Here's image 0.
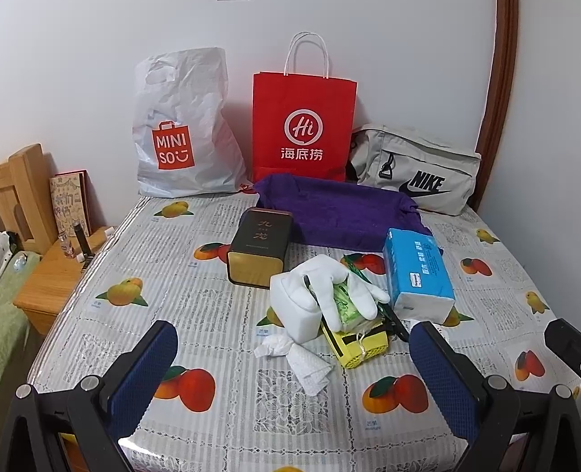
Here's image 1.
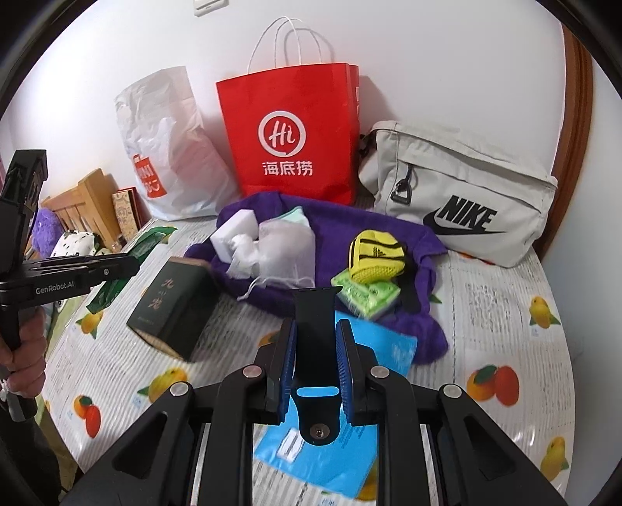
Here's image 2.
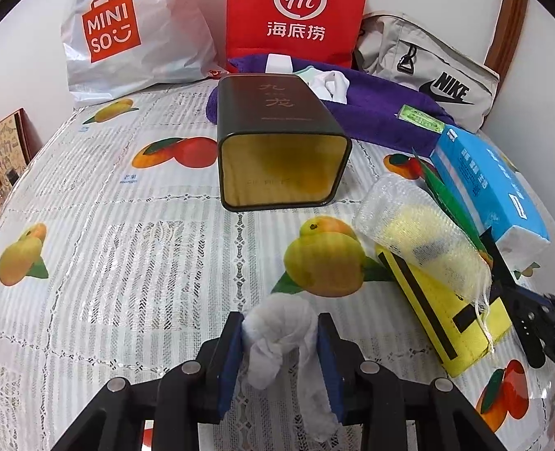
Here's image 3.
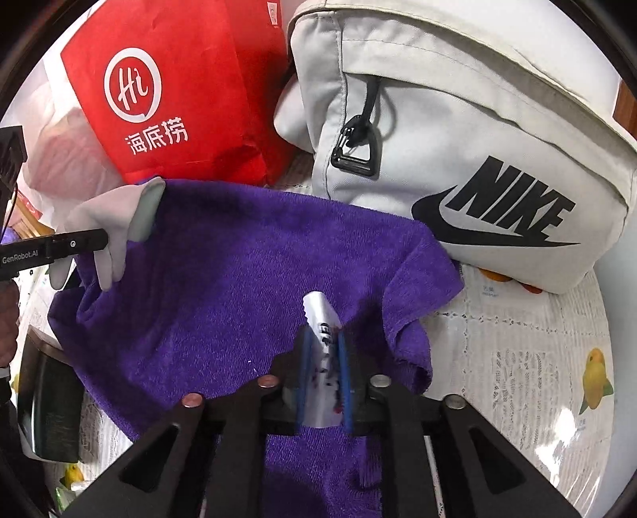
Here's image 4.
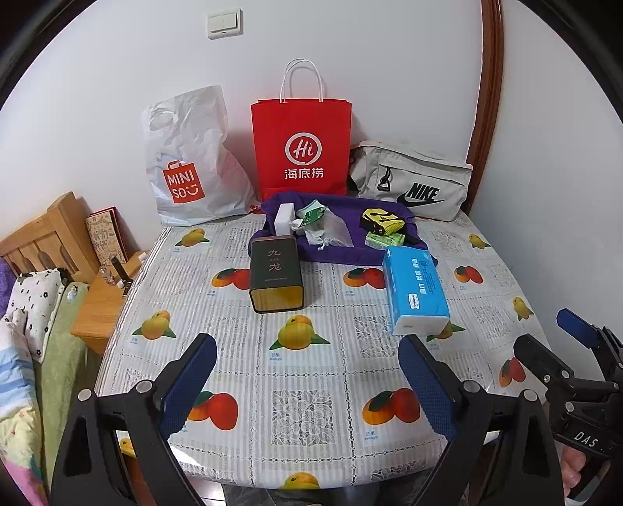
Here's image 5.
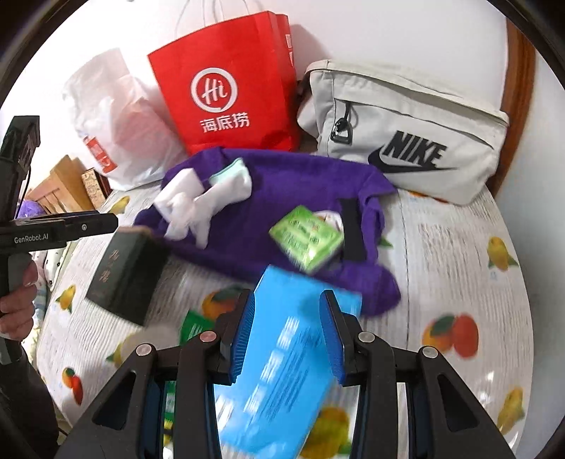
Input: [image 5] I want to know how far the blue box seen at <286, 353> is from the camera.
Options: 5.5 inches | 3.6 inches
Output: 5.5 inches
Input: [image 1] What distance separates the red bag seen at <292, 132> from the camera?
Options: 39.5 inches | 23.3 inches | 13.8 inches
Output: 13.8 inches
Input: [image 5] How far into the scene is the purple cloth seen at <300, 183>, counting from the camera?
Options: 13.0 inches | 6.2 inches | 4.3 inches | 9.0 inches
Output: 13.0 inches
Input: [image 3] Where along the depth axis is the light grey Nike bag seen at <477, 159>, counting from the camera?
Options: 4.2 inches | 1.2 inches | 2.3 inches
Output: 4.2 inches
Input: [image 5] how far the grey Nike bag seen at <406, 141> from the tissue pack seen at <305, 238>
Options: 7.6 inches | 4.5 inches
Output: 7.6 inches
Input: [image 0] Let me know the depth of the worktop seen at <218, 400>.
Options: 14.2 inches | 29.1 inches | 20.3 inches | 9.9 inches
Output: 9.9 inches
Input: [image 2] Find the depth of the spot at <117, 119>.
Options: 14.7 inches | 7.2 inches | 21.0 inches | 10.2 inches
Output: 10.2 inches
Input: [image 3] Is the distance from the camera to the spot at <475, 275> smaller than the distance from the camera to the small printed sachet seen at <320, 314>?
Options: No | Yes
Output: No
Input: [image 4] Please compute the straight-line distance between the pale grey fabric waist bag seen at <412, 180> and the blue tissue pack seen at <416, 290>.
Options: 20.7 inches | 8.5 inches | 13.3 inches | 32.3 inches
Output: 13.3 inches
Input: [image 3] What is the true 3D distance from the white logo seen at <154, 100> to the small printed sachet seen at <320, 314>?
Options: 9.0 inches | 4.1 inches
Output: 9.0 inches
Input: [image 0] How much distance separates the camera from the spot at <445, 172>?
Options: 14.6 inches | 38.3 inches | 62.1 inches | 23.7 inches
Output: 23.7 inches
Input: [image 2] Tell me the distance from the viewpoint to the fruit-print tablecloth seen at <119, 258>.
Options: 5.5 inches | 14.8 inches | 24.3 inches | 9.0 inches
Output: 5.5 inches
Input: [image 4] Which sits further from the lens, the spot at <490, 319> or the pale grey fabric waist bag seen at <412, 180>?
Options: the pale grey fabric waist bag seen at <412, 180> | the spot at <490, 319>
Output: the pale grey fabric waist bag seen at <412, 180>
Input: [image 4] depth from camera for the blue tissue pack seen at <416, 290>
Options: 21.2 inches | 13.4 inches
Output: 13.4 inches
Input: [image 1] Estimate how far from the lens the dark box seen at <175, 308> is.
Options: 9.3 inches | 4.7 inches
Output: 9.3 inches
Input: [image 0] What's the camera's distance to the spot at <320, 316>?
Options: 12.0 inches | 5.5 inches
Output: 12.0 inches
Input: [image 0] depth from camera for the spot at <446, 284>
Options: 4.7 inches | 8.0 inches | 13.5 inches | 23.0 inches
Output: 13.5 inches
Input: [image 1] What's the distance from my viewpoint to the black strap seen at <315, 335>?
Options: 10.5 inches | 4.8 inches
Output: 4.8 inches
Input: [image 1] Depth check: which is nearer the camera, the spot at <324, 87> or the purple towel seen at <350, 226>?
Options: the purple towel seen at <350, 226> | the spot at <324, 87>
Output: the spot at <324, 87>
